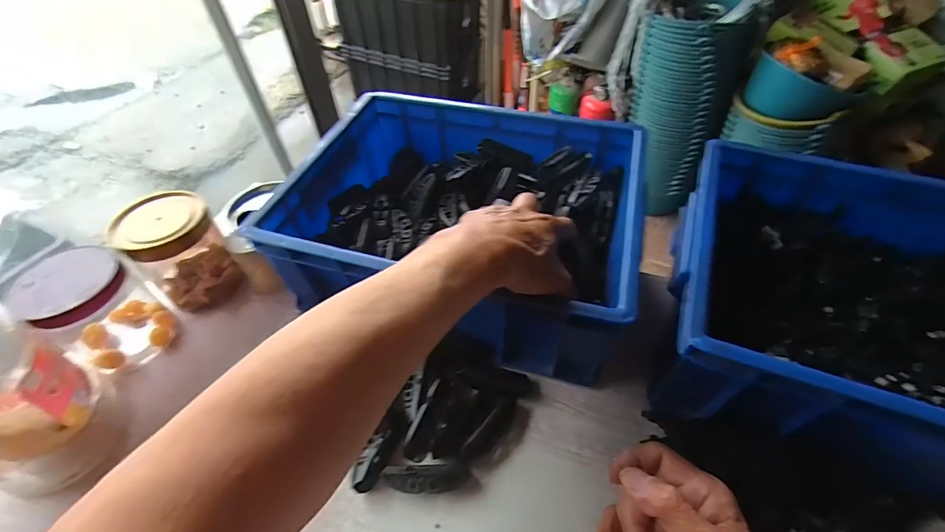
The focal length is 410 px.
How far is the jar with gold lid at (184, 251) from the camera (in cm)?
43.9
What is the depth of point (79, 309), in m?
0.36
